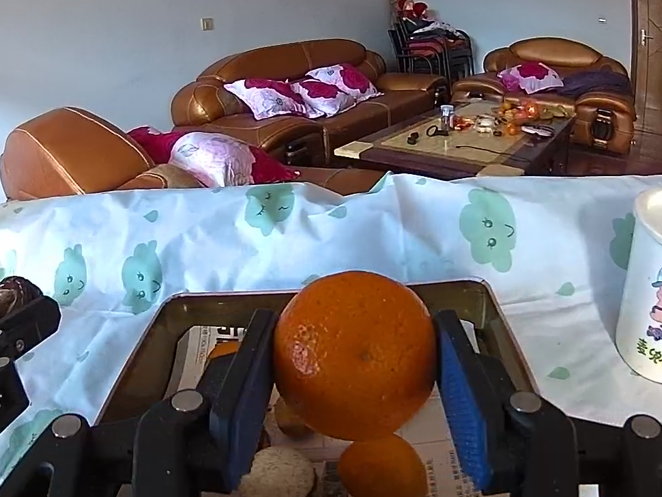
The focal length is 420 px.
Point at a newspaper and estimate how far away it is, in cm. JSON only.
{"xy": [451, 492], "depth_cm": 15.7}
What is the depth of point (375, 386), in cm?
9.3
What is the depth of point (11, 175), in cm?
135.8
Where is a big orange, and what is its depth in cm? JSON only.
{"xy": [353, 353], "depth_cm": 9.6}
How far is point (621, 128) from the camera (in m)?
2.641
